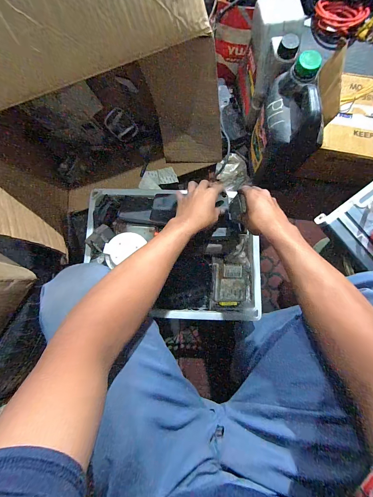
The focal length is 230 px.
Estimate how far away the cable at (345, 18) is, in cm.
66.4
